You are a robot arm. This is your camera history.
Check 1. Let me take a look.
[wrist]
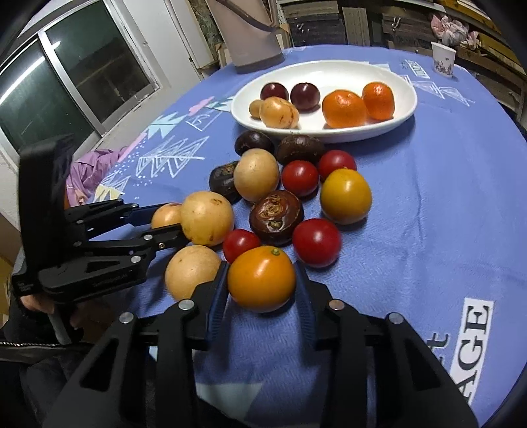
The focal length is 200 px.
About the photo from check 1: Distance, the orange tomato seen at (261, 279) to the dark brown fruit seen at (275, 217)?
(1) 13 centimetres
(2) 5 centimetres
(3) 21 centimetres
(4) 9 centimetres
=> (2)
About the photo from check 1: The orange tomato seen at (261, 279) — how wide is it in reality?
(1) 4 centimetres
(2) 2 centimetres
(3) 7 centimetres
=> (1)
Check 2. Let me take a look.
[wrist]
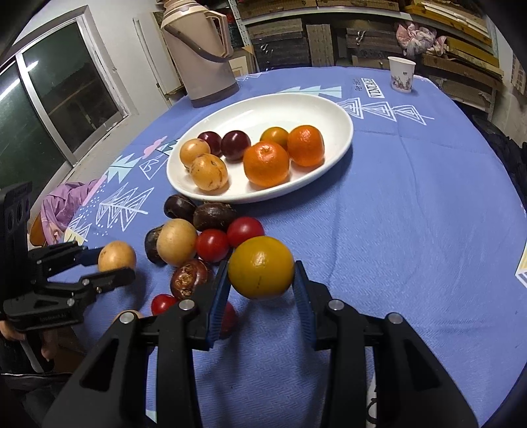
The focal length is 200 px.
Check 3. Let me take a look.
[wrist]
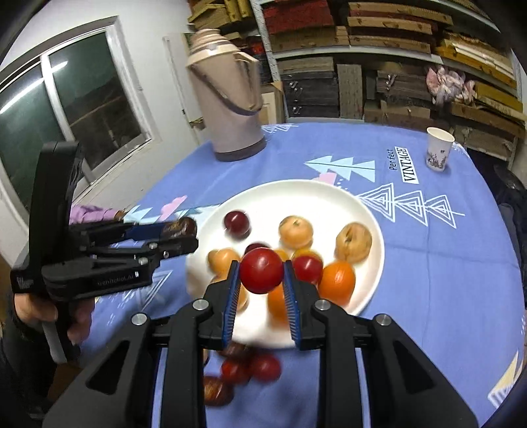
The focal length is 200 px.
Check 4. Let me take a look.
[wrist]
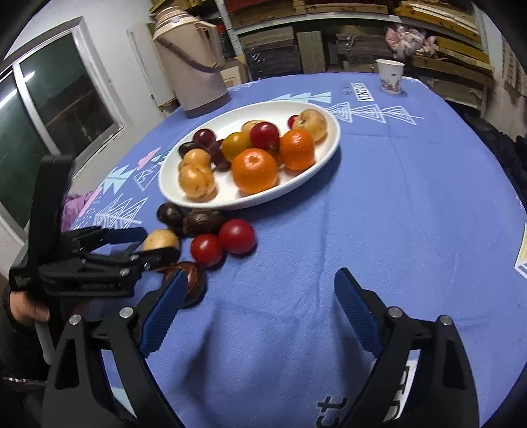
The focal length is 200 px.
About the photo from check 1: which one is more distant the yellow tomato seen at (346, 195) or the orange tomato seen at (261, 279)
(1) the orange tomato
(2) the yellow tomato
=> (2)
